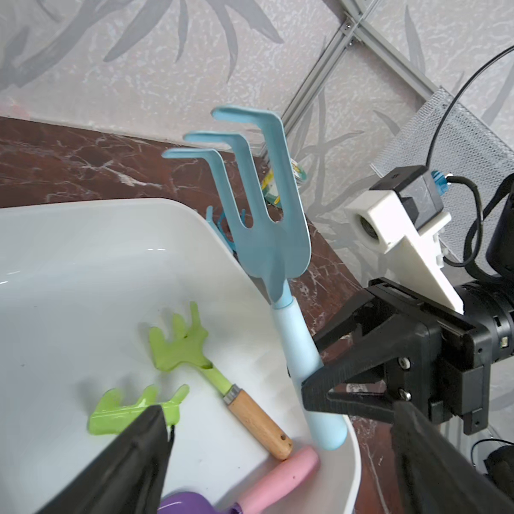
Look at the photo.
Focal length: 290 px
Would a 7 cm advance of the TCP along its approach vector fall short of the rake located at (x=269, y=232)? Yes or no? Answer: Yes
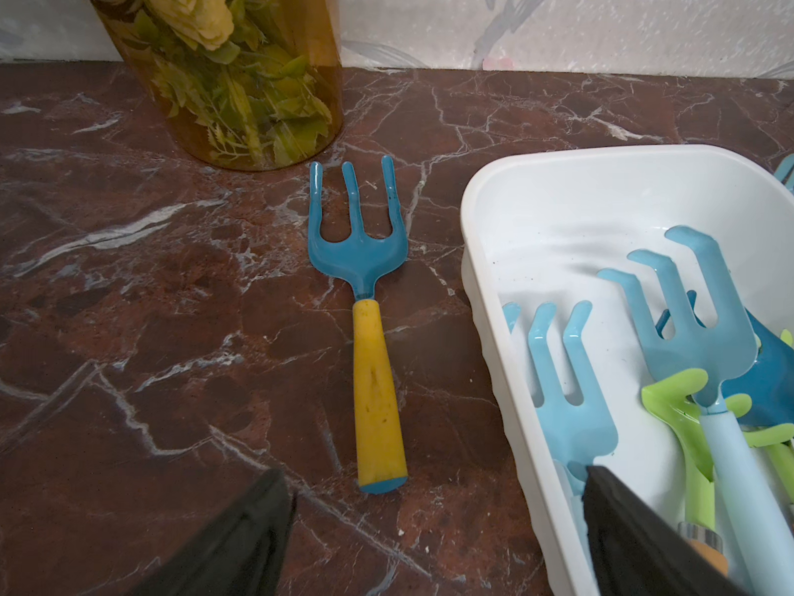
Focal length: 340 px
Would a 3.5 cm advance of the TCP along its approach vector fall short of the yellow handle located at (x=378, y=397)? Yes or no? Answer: Yes
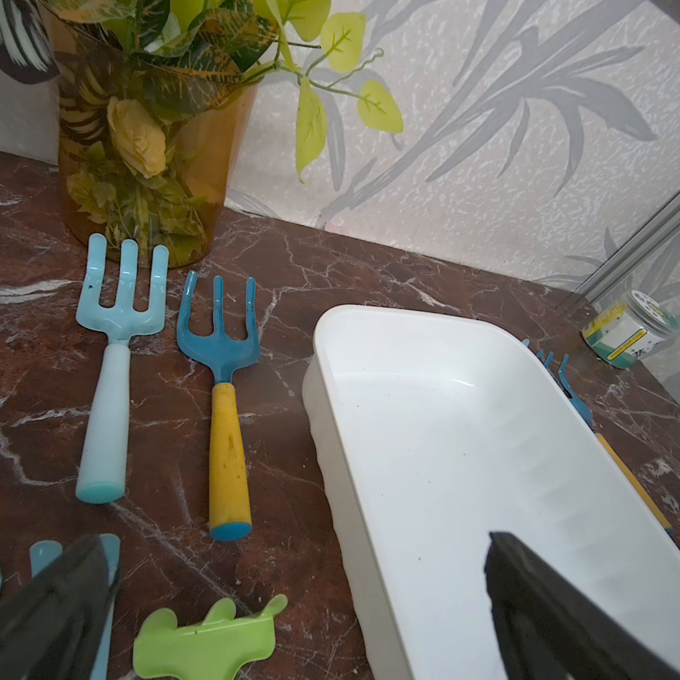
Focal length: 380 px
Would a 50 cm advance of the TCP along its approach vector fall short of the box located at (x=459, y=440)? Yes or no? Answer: No
